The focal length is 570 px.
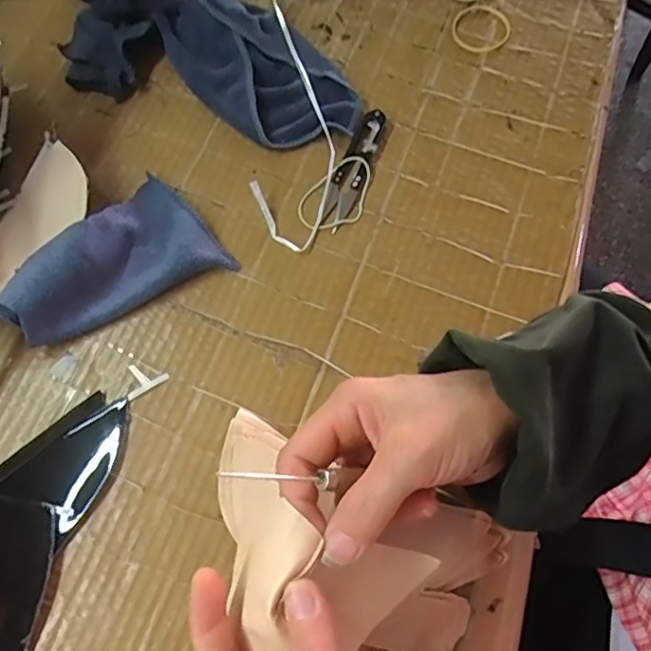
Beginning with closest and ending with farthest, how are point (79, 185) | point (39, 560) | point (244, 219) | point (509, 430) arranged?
point (509, 430), point (39, 560), point (79, 185), point (244, 219)

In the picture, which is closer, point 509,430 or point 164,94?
point 509,430

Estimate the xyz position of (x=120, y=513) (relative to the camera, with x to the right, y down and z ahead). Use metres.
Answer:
(-0.126, 0.116, 0.352)

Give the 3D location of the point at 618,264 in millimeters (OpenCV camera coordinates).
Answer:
(668, -140, 1307)

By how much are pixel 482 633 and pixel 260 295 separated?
9.88 inches

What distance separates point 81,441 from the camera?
0.36m

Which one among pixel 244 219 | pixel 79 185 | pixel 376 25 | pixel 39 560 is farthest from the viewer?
pixel 376 25

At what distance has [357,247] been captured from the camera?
415mm

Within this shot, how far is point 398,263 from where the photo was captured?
0.41 meters

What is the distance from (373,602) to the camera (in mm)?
264

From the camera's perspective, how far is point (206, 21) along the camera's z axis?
449mm

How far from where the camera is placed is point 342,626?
25.9 cm

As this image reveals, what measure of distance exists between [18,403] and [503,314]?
1.082 ft

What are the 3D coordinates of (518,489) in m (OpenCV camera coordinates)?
(0.085, 0.072, 0.251)

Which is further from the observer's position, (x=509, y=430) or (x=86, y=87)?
(x=86, y=87)

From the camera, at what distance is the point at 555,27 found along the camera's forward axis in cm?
48.1

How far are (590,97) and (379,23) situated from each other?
18.3cm

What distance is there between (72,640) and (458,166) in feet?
1.33

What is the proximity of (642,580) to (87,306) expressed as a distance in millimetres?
388

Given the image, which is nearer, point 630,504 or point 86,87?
point 630,504

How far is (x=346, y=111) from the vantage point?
442 millimetres

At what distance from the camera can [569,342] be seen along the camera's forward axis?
25.9cm

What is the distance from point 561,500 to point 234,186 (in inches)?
12.12
